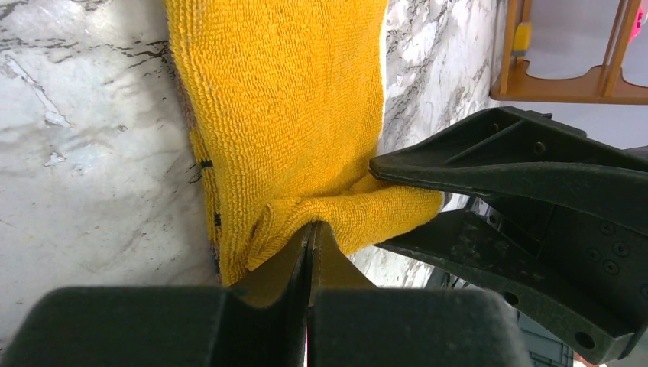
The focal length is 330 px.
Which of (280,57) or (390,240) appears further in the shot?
(390,240)

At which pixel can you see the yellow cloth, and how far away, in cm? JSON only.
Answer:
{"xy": [283, 100], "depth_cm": 12.2}

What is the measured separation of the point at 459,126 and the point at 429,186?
0.148ft

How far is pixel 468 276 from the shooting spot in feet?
0.563

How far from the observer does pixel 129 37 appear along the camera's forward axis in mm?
88

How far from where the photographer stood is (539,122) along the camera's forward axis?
0.158 meters

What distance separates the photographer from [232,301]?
1.43 inches

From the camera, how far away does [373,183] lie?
18.4 centimetres

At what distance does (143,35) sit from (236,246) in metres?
0.072

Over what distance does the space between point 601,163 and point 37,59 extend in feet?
0.614

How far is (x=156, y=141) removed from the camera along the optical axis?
0.100 m

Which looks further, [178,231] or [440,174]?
[440,174]

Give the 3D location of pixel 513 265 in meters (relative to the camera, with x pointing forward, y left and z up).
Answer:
(0.166, -0.094, -0.039)

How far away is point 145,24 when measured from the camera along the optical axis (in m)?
0.091

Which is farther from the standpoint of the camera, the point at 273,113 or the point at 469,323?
the point at 273,113

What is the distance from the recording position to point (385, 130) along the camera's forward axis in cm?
23.6

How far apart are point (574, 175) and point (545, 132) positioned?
36mm

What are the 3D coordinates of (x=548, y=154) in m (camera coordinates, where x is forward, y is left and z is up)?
(0.154, -0.104, 0.016)
